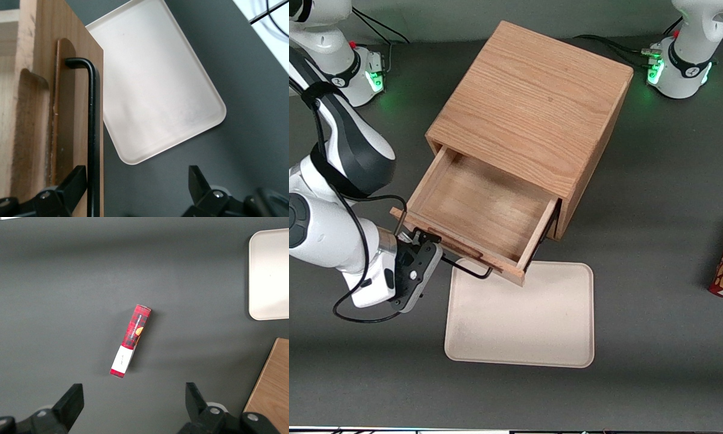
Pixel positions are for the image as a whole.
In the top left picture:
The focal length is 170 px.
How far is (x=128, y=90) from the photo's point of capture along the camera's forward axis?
17.21 inches

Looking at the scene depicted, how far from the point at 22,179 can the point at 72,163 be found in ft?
0.149

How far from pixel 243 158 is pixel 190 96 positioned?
18.0cm

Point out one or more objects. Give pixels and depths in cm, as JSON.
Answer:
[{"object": "thin black handle", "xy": [93, 135], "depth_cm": 14.3}]

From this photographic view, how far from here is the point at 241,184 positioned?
37.4cm

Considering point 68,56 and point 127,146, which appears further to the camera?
point 127,146

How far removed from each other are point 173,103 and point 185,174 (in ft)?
0.545

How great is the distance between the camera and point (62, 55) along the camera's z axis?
15.9 centimetres

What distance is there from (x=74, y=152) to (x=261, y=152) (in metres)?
0.388

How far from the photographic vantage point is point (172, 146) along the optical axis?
404 millimetres

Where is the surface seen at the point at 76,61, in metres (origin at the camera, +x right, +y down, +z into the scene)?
(-0.065, -0.045, 0.163)

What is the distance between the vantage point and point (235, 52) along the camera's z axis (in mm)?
415

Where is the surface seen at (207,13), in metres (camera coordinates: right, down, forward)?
(0.156, -0.241, 0.438)

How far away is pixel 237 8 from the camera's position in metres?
0.429

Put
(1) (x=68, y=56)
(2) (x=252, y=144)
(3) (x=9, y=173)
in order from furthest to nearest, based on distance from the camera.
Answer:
1. (2) (x=252, y=144)
2. (1) (x=68, y=56)
3. (3) (x=9, y=173)

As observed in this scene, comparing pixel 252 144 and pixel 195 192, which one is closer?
pixel 195 192

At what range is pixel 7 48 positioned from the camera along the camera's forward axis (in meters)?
0.241

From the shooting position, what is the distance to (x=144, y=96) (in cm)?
43.0
